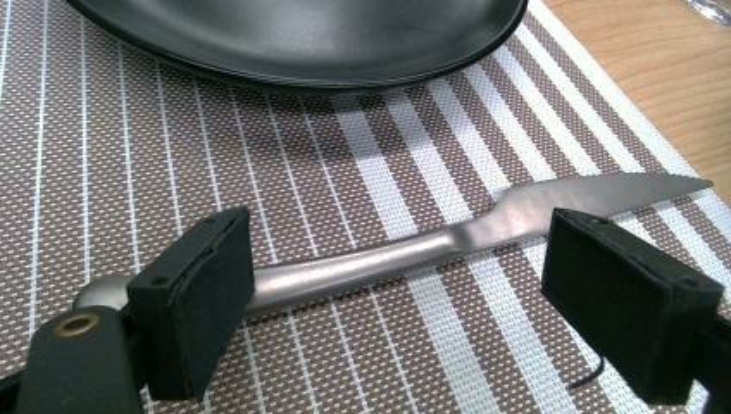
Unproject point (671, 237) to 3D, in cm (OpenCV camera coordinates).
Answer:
(12.2, 1.2, 14.7)

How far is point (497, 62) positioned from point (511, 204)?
88 mm

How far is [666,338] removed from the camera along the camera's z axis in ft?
0.205

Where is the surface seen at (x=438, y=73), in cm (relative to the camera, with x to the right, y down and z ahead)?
(2.6, -4.7, 13.2)

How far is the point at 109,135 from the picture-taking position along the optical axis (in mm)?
130

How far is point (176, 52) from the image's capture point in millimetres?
119

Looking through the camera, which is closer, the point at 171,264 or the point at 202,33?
the point at 171,264

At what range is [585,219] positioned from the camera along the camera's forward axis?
0.083m

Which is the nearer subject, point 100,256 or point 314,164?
point 100,256

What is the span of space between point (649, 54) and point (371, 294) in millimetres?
222

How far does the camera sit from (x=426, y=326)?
0.114 metres

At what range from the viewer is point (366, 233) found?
127 mm

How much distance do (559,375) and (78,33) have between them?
0.217 meters

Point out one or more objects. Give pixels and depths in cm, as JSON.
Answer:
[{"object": "knife", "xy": [431, 247], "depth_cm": 12.5}]

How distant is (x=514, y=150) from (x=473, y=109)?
1.03 inches

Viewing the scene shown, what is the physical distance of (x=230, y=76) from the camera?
11.7cm

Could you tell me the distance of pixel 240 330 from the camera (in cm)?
10.5

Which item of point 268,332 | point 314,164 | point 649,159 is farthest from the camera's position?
point 649,159
